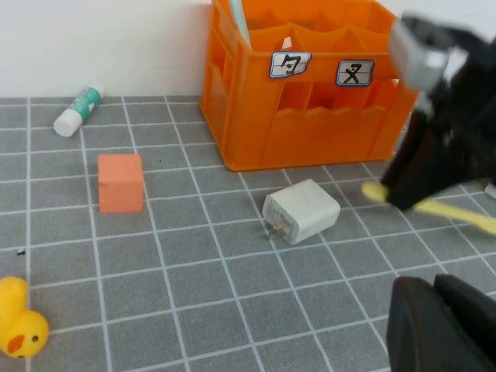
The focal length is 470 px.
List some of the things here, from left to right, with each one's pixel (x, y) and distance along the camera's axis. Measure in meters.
- yellow rubber duck: [24, 332], 0.291 m
- green glue stick: [73, 118], 0.485 m
- orange cube: [121, 181], 0.397 m
- orange plastic crate: [256, 121], 0.454 m
- white power adapter: [298, 211], 0.418 m

